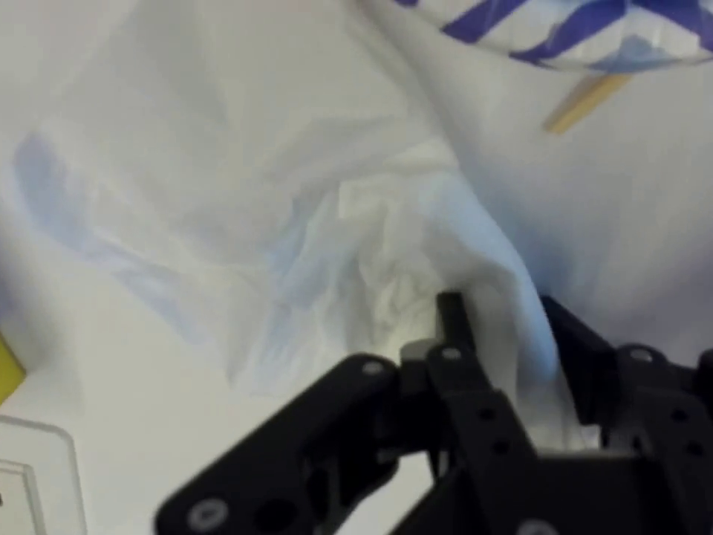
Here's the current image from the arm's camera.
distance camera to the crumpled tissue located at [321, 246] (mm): 165
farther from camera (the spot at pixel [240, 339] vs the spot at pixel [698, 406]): spot at pixel [240, 339]
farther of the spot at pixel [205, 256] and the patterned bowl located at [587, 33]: spot at pixel [205, 256]
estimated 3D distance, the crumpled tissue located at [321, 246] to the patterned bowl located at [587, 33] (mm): 94
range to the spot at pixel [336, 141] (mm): 149
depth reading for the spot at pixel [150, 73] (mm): 151
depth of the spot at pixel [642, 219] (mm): 146
